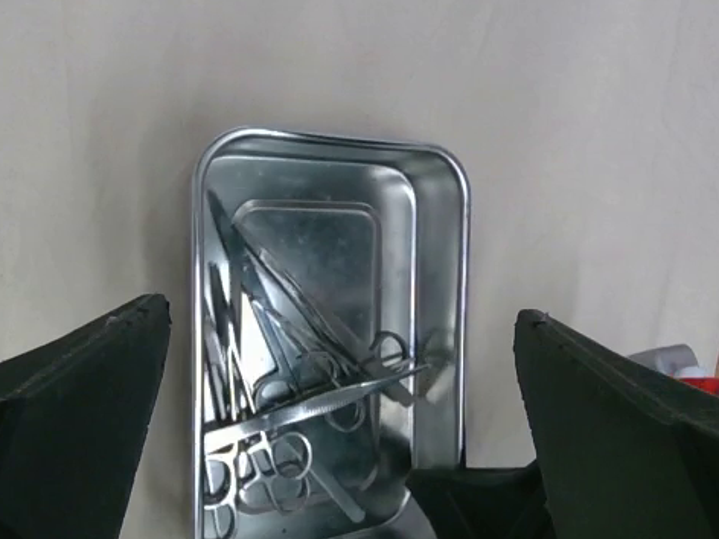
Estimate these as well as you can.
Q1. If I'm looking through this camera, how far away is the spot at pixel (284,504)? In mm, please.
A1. 345 mm

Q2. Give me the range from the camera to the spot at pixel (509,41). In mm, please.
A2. 401 mm

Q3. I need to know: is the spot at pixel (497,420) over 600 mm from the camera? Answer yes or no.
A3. No

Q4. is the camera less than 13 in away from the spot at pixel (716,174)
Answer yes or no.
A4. No

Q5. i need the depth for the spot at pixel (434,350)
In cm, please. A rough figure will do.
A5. 37 cm

